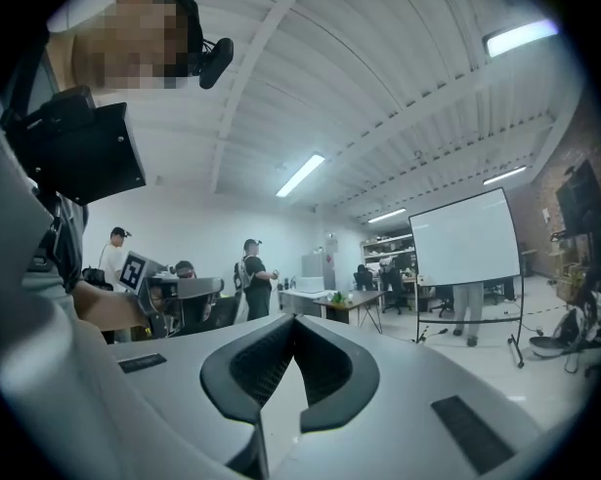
Q1. Estimate, in the real 3D scene, the distance from pixel (x=343, y=220) to pixel (x=343, y=277).
[A] 7.5 m [B] 2.4 m [C] 1.4 m [D] 4.3 m
A1. [B]

Q2. Estimate, in the real 3D scene, the distance from pixel (x=297, y=180) to pixel (x=192, y=250).
[A] 6.0 m [B] 2.9 m
A2. [B]

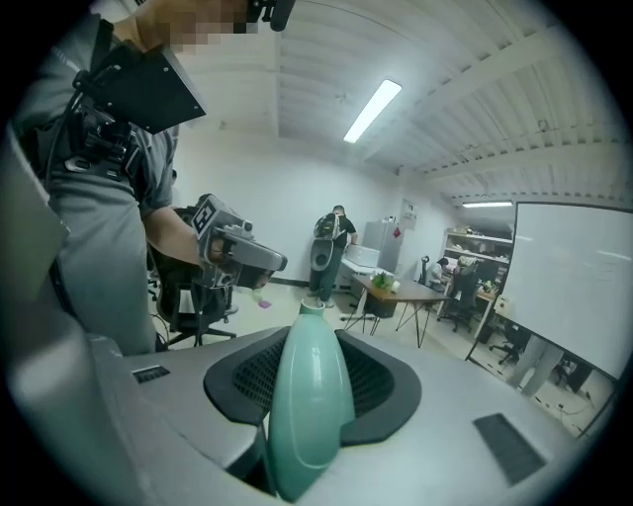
Q3. Estimate, in the real 3D scene, the distance from pixel (x=390, y=139) to pixel (x=403, y=276).
[A] 2.3 m [B] 3.8 m
A3. [B]

Q4. Estimate, in the real 3D scene, the distance from pixel (x=437, y=215) to pixel (x=433, y=194).
[A] 1.4 m [B] 0.4 m [C] 0.8 m
A4. [C]

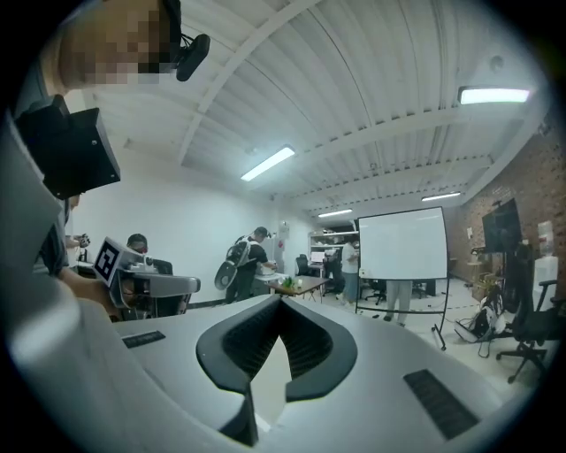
Q5. Estimate, in the real 3D scene, the distance from pixel (x=308, y=289) to pixel (x=189, y=171).
[A] 2.0 m [B] 4.1 m
A5. [B]

Q6. Estimate, in the real 3D scene, the distance from pixel (x=295, y=231) to pixel (x=211, y=286).
[A] 2.9 m [B] 4.1 m
A6. [B]

